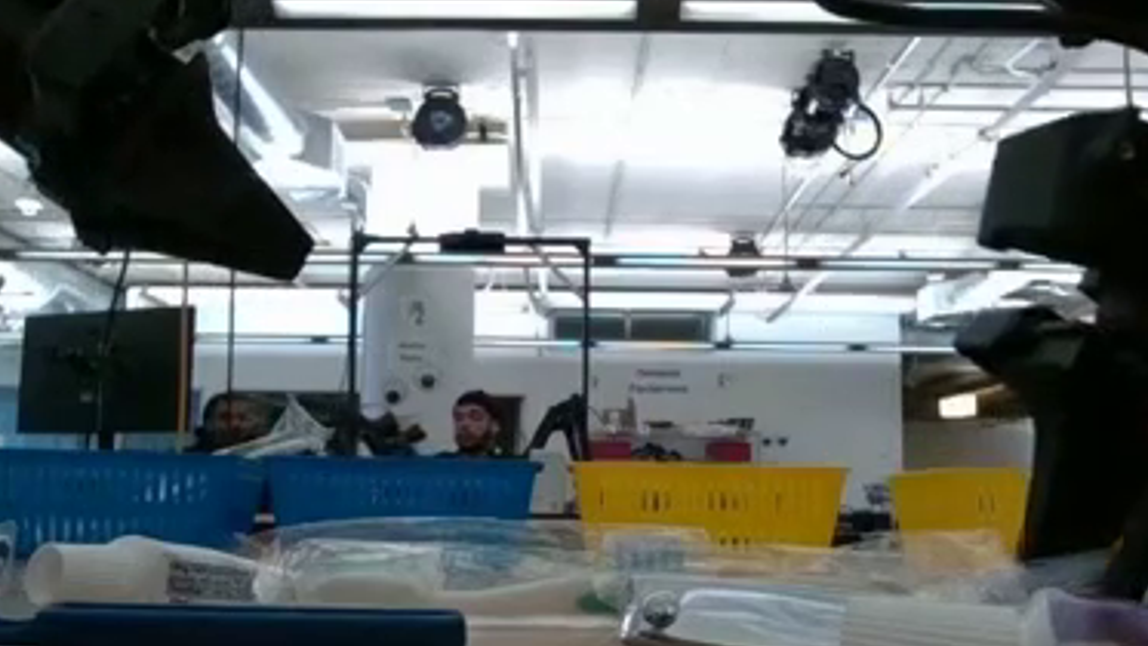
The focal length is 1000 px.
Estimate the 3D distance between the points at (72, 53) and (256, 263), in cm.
12.9
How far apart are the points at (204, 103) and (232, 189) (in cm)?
3.1
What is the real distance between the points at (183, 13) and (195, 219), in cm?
7.2
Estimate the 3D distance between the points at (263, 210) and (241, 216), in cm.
0.9
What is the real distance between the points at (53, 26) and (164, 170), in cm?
7.3
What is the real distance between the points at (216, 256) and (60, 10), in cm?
12.9
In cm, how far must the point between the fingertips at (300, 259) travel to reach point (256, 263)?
2.2
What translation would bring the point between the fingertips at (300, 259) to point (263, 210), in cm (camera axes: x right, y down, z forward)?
-0.7, -1.5, -2.8
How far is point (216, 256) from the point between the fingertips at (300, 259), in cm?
3.6
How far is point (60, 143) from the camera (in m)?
0.32
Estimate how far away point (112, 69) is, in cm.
29.9
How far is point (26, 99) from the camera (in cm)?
29.8
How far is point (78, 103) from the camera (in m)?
0.29
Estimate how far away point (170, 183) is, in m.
0.36
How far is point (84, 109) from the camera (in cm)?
29.5
